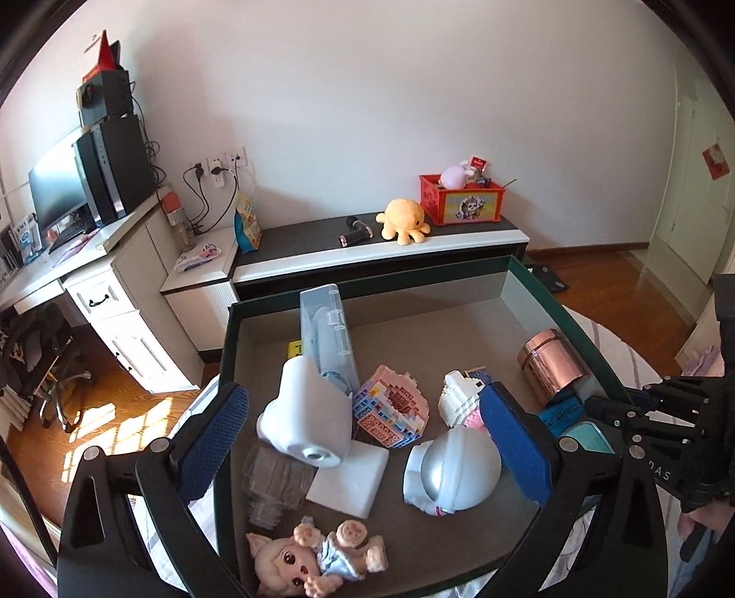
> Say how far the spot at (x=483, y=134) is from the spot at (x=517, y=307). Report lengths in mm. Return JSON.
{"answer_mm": 1205}
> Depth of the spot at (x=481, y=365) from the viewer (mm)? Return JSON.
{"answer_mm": 233}
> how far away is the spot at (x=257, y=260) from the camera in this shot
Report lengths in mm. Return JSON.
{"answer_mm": 998}
